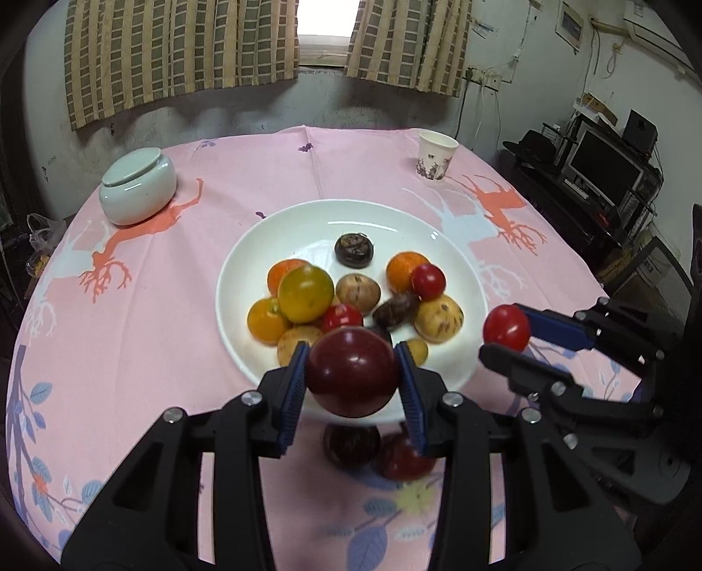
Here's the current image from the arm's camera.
To focus on the paper cup instead of the pale lidded jar, should a photographer set the lens farther or nearer? Answer: Farther.
Would the yellow-green tomato at (306, 294) need a longer hook than the dark red fruit at (351, 373) to pull it in to the camera? Answer: Yes.
Is a rightward move in the image the correct choice for getting from the paper cup to the yellow-green tomato at (306, 294)? Answer: No.
Would a person facing the camera see the pale lidded jar to the right of the dark red fruit at (351, 373)? Answer: Yes.
After mirroring the image top-to-bottom, is the pale lidded jar on the right or left side? Answer: Left.
If the image is covered over from the top downward, is the dark red fruit at (351, 373) hidden before the pale lidded jar? Answer: No.
